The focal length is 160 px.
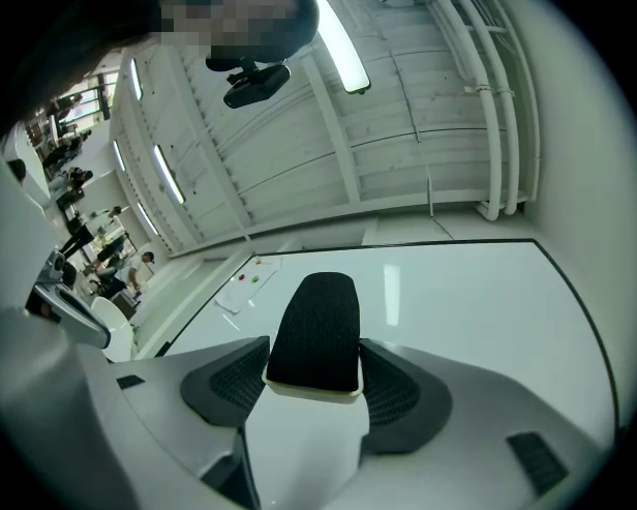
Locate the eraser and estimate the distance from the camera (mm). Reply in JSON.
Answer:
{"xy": [316, 328], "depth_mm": 98}

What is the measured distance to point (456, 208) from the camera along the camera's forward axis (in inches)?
47.18

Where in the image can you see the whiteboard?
(469, 303)

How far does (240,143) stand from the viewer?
5.252ft

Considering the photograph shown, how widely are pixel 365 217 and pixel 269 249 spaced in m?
1.309

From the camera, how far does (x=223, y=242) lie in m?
2.793

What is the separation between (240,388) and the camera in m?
0.064

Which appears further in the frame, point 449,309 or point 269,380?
point 449,309

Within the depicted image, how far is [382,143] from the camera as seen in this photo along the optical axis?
1.191 m

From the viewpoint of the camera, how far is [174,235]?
3.773 metres

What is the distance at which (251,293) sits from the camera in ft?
1.699

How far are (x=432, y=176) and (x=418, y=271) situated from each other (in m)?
1.378

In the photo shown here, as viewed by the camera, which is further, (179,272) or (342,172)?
(179,272)

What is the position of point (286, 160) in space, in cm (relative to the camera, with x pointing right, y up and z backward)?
(-34.8, 105.6, -158.8)

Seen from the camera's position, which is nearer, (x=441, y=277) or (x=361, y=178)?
(x=441, y=277)

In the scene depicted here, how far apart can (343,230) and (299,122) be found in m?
1.188

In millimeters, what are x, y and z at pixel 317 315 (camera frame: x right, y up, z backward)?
(0, -42, -105)

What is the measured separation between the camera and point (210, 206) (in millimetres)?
2453

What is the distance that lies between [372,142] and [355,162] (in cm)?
25.3
